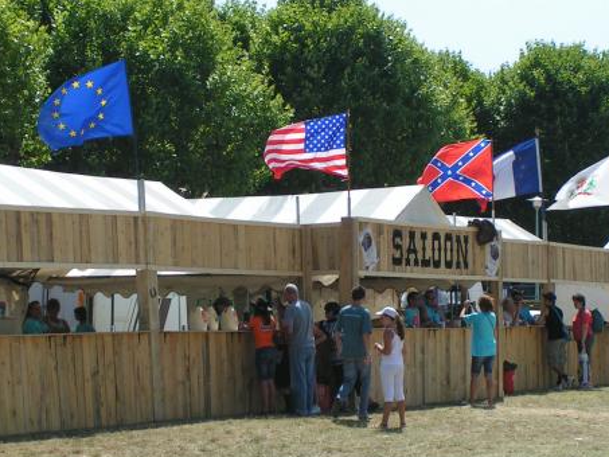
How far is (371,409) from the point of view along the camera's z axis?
724 inches

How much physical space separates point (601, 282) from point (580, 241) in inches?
892

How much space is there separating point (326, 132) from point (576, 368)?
30.7 feet

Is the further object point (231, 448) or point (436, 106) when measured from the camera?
point (436, 106)

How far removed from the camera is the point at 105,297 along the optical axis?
27.9 meters

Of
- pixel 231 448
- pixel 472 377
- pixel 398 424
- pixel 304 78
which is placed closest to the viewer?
pixel 231 448

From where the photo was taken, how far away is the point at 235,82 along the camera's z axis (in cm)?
3595

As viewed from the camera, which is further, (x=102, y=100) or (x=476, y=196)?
(x=476, y=196)

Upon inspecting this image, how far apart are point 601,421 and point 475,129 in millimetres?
33249

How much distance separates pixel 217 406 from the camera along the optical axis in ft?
56.1

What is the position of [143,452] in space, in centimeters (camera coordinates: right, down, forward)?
(-163, 226, 1276)

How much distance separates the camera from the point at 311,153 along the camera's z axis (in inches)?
765

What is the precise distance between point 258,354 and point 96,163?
1914 centimetres

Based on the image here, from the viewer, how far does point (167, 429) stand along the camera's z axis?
14.9m

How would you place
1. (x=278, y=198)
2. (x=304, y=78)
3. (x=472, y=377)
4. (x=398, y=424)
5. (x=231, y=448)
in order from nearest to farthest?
(x=231, y=448)
(x=398, y=424)
(x=472, y=377)
(x=278, y=198)
(x=304, y=78)

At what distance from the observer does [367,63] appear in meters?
41.1

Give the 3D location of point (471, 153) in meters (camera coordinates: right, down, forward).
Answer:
(3.04, -1.36, 23.07)

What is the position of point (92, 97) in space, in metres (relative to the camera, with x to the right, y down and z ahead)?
(-2.77, -1.71, 16.45)

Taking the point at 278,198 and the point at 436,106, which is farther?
the point at 436,106

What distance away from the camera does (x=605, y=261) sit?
27.9 m

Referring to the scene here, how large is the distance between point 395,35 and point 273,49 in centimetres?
413

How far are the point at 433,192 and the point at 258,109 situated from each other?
44.6 feet

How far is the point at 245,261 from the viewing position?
700 inches
